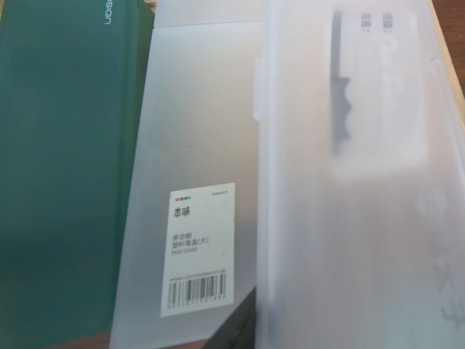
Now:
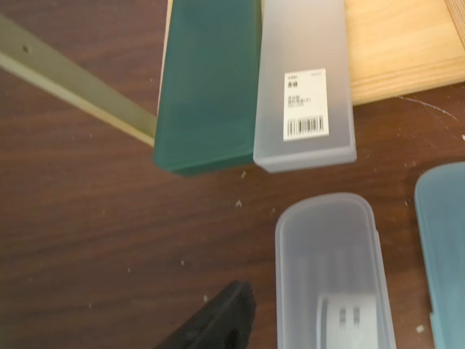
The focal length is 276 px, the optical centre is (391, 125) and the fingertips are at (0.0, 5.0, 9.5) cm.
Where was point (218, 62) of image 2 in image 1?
[64, 170]
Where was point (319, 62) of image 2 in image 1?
[226, 172]
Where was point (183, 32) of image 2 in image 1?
[8, 110]
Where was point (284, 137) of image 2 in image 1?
[162, 309]
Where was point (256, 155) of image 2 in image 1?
[114, 343]
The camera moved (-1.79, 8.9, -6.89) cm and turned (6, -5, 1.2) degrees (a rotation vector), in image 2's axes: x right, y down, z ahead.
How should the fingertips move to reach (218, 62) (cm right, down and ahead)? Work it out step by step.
Same point in image 1: (64, 170)
Lens distortion: small
With the camera's turn undone = (64, 170) rotated by (-6, 5, -1.2) degrees = (111, 201)
Disparity in y = 201 - 62 = 139 px
Pixels from centre = 201 - 125 = 76 px
Depth = (focal length * move down - pixels from centre * move ahead) / disparity = (276 * 8.9 - 76 * (-6.89)) / 139 = (2456.4 - (-523.64)) / 139 = 2980.04 / 139 = 21.4 cm
Right of the camera ≈ -13.4 cm
Down from the camera ≈ -4.6 cm
From the fingertips = (right, down, depth) - fingertips = (-13.4, -4.6, 21.4) - (0.0, 5.0, 9.5) = (-13.4, -9.6, 11.9) cm
Would closing now pinch that exact spot? no
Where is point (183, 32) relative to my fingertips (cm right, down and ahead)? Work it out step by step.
Same point in image 1: (8, 110)
Lens distortion: small
With the camera's turn undone = (8, 110) rotated by (-6, 5, -1.2) degrees = (71, 146)
Disparity in y = 146 - 32 = 114 px
Pixels from centre = 146 - 125 = 21 px
Depth = (focal length * move down - pixels from centre * move ahead) / disparity = (276 * 8.9 - 21 * (-6.89)) / 114 = (2456.4 - (-144.69)) / 114 = 2601.09 / 114 = 22.8 cm
Right of the camera ≈ -17.2 cm
Down from the camera ≈ -7.3 cm
From the fingertips = (right, down, depth) - fingertips = (-17.2, -7.3, 22.8) - (0.0, 5.0, 9.5) = (-17.2, -12.3, 13.3) cm
Would closing now pinch that exact spot? no
